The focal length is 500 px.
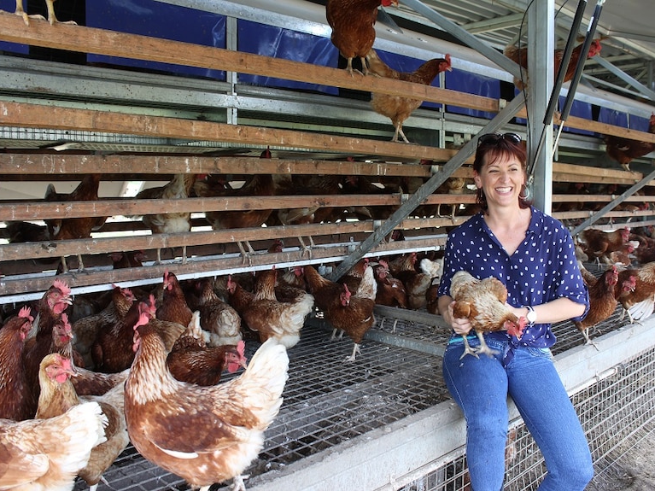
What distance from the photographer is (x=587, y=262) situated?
6.43 m

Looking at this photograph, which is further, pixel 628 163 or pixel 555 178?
pixel 628 163

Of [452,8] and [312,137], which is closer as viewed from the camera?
[312,137]

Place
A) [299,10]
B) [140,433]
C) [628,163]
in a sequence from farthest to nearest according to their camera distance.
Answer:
[628,163], [299,10], [140,433]

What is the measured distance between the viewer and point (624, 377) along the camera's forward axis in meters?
3.24

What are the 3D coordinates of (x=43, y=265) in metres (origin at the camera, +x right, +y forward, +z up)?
(-1.91, 3.40, -0.14)

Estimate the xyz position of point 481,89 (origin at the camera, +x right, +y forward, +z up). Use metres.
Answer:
(1.49, 4.81, 1.51)

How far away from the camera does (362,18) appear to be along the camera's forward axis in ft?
9.60

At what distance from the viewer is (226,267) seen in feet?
9.58

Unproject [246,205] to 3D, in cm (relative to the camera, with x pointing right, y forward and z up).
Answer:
(-43, 268, 21)

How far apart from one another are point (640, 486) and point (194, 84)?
3.41 meters

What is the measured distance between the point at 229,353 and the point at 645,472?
2.67 meters

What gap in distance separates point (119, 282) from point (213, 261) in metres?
0.54

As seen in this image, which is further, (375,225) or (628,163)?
(628,163)

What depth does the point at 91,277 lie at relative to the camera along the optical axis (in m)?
2.49

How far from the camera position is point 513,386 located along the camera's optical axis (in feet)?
6.22

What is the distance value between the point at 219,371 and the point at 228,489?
0.69 metres

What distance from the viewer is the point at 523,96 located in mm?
2514

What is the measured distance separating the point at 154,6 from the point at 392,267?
9.90 ft

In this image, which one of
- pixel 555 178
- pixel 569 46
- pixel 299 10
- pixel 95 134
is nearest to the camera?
pixel 569 46

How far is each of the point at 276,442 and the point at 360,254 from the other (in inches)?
67.7

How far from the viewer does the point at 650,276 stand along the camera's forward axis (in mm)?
3859

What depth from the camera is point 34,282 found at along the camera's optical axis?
7.66ft
